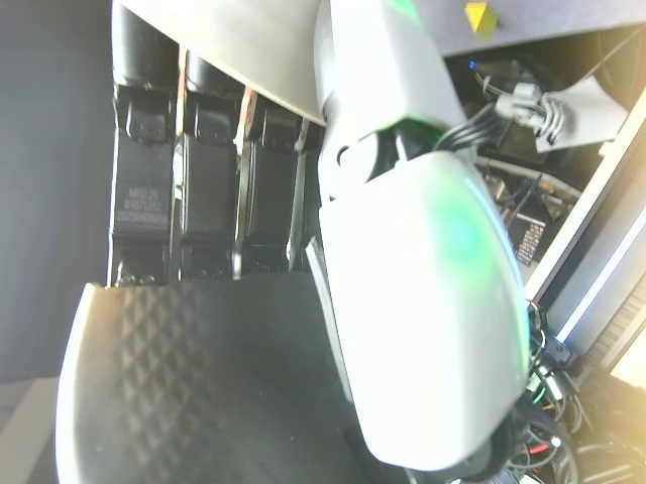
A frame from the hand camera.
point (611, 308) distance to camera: 15.7 inches
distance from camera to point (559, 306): 17.9 inches
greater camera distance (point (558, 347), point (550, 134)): Point (550, 134)
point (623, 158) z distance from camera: 17.0 inches
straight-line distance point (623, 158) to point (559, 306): 9.0 inches
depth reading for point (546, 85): 36.6 inches
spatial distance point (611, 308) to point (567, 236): 5.2 inches
